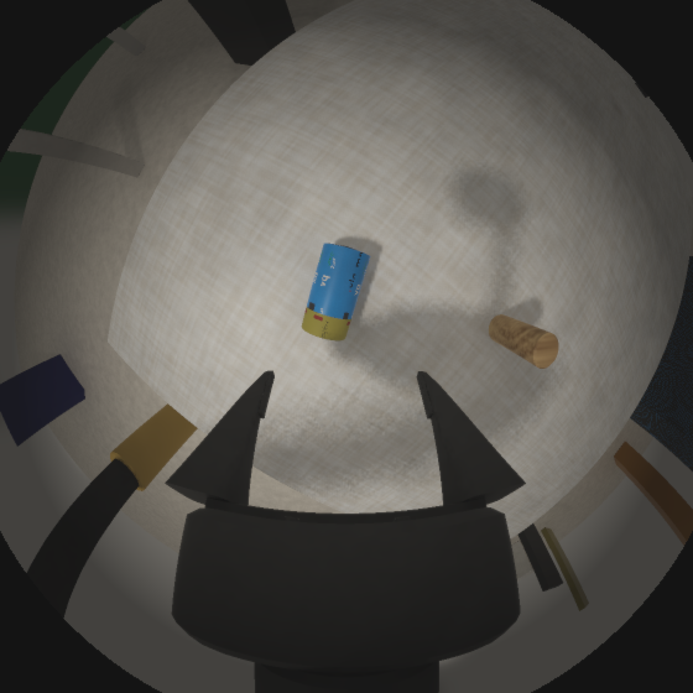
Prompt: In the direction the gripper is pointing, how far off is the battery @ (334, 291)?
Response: 4.3 centimetres

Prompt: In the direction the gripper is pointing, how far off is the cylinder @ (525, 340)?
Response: 0.8 centimetres

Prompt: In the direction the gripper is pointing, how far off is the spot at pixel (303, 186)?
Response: 10.7 centimetres

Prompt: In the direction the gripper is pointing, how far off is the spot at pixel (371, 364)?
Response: 4.7 centimetres

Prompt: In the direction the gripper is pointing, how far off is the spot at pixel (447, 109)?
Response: 13.7 centimetres

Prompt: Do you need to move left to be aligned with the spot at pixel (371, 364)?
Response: No

